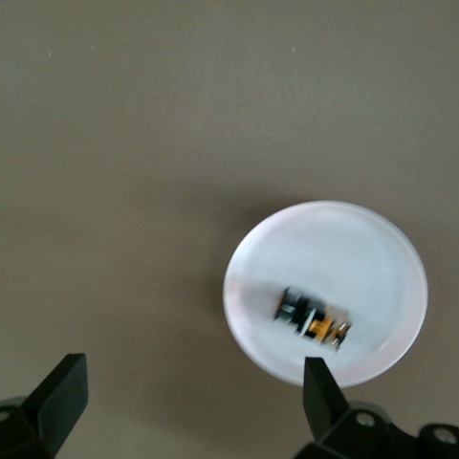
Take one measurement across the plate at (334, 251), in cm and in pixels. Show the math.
Actual span ≈ 18.6 cm
Edge pixels: (224, 289), (426, 297)
Apparent span = √((426 - 224)² + (297 - 289)²) = 202 px
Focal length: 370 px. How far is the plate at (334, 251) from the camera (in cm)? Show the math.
Depth = focal length · actual span / apparent span = 370 · 18.6 / 202 = 34.1 cm
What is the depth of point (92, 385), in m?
0.440
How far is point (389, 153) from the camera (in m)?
0.328
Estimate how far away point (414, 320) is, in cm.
33.9
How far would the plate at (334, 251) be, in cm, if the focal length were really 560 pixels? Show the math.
Depth = focal length · actual span / apparent span = 560 · 18.6 / 202 = 51.6 cm
